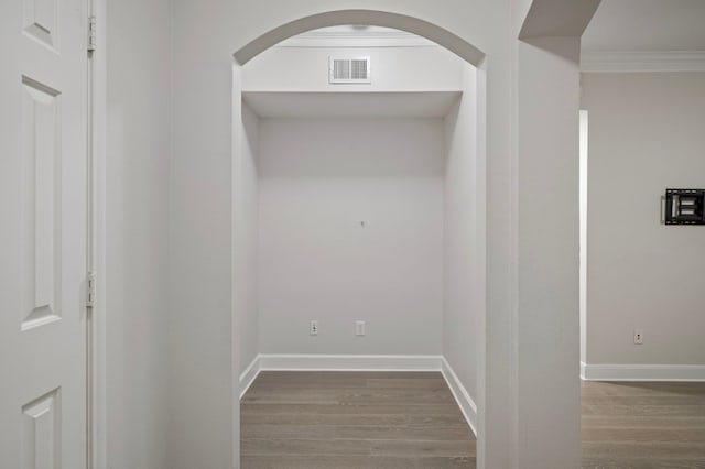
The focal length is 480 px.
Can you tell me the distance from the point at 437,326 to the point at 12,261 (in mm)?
3718

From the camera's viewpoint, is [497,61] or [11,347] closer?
[11,347]

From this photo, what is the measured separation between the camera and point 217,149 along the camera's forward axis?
217 centimetres

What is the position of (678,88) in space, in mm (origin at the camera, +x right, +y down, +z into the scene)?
(2758, -1237, 4035)

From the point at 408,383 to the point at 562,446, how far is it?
2.05 meters

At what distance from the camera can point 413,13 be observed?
2.15 metres

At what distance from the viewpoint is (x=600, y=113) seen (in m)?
4.05

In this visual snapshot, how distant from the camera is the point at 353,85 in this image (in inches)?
142

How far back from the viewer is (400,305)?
4465 mm

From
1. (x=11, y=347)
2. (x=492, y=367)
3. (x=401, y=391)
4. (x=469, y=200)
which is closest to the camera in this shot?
(x=11, y=347)

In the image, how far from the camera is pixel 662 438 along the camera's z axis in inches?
116

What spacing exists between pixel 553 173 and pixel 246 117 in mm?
2599

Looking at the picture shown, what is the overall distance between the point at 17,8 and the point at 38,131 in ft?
1.03

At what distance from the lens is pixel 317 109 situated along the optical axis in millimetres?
4078

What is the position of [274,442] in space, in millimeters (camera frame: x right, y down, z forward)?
(-472, 1261, 2893)

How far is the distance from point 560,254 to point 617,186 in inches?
96.4

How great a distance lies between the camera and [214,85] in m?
2.17

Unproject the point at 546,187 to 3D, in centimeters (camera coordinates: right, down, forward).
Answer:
(84, -20, 206)

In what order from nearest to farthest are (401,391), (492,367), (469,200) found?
(492,367), (469,200), (401,391)

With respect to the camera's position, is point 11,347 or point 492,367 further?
point 492,367

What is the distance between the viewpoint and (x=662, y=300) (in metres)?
4.05

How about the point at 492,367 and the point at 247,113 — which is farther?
the point at 247,113

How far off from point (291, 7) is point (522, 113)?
114 cm
